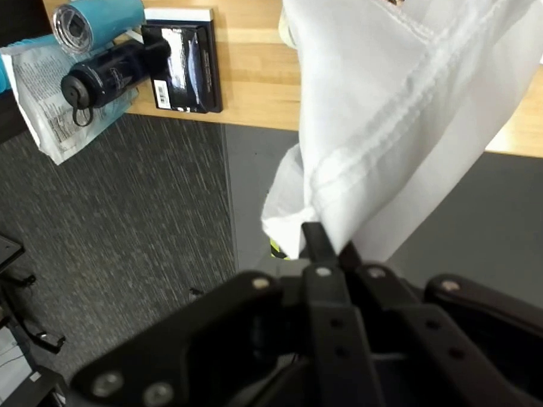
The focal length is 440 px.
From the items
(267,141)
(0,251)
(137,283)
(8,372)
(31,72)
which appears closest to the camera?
(31,72)

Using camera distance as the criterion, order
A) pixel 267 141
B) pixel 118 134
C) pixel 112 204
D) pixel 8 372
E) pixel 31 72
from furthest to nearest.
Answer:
pixel 8 372 → pixel 112 204 → pixel 118 134 → pixel 267 141 → pixel 31 72

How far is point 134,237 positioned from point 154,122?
96.4 centimetres

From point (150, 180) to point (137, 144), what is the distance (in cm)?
23.1

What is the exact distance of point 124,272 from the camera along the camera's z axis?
326.1cm

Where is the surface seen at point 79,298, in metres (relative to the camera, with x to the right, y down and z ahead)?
(-1.696, 0.839, 3.776)

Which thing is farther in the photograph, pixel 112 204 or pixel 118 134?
pixel 112 204

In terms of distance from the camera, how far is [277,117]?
2.930 feet

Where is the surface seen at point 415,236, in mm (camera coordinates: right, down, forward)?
(695, 159, 2159)

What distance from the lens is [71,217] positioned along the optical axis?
123.73 inches

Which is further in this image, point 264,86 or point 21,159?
point 21,159

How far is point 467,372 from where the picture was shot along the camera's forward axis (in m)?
0.08

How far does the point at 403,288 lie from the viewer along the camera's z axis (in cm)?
12.0

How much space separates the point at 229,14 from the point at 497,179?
1.48 metres

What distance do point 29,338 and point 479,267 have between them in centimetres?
453.9

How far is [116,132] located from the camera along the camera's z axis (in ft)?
8.24

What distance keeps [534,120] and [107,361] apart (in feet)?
2.67

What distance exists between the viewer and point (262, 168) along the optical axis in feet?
7.40

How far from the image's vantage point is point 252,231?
2.52 metres

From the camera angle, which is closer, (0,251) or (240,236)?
(240,236)

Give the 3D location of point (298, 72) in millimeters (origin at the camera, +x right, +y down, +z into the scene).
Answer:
(50, -245, 825)

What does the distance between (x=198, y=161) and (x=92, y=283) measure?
5.981 ft

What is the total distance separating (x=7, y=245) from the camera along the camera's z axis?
370.6 cm
